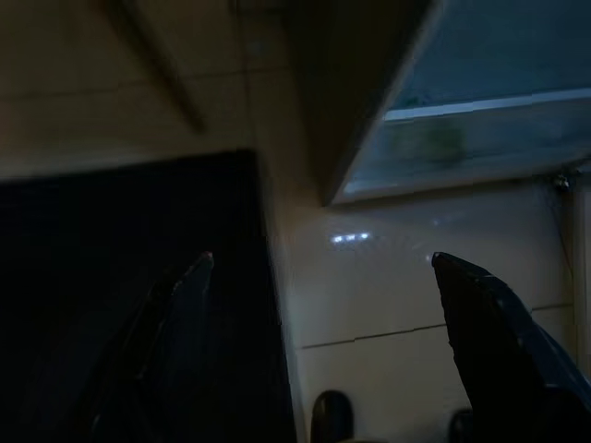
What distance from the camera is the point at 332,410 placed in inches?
24.24

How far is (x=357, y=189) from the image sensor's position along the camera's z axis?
24.50 inches

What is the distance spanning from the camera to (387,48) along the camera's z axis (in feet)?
0.947

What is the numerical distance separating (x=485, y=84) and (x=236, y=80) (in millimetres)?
521

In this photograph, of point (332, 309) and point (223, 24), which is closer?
point (332, 309)

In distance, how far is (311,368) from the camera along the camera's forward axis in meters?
0.637

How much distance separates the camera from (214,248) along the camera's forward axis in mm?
668

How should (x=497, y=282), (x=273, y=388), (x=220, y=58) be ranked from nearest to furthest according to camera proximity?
(x=497, y=282), (x=273, y=388), (x=220, y=58)

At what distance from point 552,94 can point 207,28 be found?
0.700 metres

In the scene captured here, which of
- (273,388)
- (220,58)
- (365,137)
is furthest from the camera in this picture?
(220,58)

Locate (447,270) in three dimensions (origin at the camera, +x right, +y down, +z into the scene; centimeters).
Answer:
(4.2, 1.3, 10.1)

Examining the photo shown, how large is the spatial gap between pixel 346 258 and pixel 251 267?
173mm

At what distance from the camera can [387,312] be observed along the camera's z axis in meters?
0.661

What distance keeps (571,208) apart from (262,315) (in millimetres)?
622

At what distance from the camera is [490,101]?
1.358 ft

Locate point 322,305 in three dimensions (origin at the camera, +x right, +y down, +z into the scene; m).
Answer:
(0.048, 0.148, 0.659)

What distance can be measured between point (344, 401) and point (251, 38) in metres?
0.762

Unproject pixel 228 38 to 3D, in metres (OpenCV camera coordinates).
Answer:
(-0.149, -0.408, 0.815)

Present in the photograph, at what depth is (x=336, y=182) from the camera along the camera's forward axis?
1.853ft

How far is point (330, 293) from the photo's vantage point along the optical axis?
0.663 metres

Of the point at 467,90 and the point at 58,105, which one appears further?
the point at 58,105

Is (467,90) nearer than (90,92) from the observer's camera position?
Yes

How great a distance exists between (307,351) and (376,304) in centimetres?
14.7
